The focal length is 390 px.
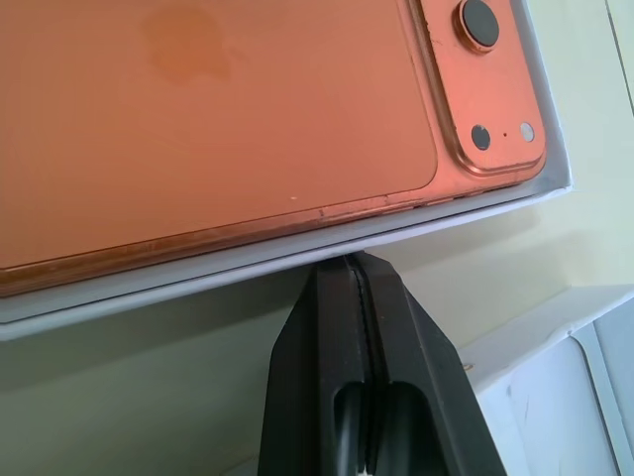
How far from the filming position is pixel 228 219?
0.072 meters

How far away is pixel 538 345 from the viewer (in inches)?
4.14

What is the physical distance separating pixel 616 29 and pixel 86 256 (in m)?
0.273

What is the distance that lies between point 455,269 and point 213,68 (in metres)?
0.088

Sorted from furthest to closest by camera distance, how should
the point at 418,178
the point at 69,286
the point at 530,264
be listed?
the point at 530,264, the point at 418,178, the point at 69,286

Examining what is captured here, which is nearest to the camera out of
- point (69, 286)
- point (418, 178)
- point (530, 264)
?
point (69, 286)

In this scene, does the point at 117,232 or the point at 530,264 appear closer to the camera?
the point at 117,232

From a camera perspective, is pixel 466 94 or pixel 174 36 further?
pixel 466 94

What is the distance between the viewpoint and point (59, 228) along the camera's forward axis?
0.205 feet

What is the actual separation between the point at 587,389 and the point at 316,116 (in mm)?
146

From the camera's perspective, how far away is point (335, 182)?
0.082 m

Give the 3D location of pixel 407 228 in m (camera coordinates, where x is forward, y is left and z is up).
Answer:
(0.091, -0.022, 0.002)

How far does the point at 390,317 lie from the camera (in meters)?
0.066

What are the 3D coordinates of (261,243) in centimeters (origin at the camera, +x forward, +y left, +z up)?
(7.7, 1.0, -0.1)

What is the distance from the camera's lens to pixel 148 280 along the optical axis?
0.225 feet

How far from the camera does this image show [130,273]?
0.068 m

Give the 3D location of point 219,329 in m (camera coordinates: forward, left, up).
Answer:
(0.087, 0.021, -0.021)

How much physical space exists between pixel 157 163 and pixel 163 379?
4.6 centimetres

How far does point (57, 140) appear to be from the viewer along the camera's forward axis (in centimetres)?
6.5

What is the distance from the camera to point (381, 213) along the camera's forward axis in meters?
0.087

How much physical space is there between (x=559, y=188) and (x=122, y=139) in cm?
12.9

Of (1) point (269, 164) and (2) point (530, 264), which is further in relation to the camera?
(2) point (530, 264)

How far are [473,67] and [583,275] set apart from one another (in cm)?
10.7
